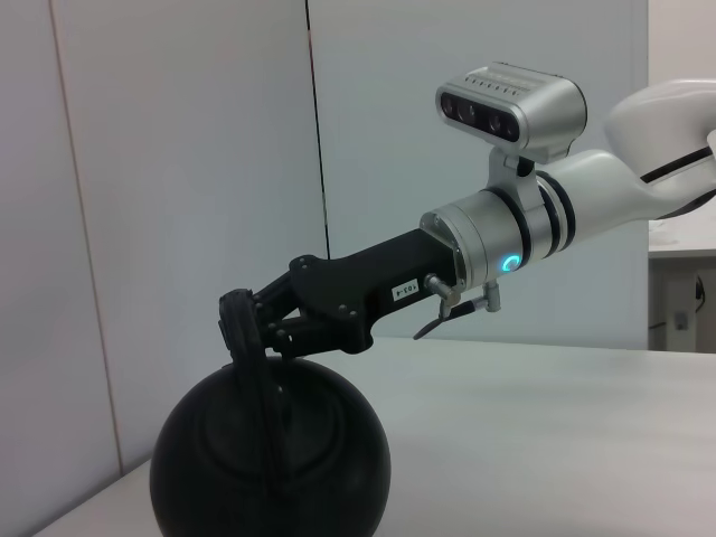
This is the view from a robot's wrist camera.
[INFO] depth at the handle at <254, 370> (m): 0.35
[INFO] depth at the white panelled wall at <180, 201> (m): 0.66
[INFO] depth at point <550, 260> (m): 0.81
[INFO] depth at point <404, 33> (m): 0.81
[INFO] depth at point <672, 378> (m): 0.69
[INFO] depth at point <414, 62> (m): 0.82
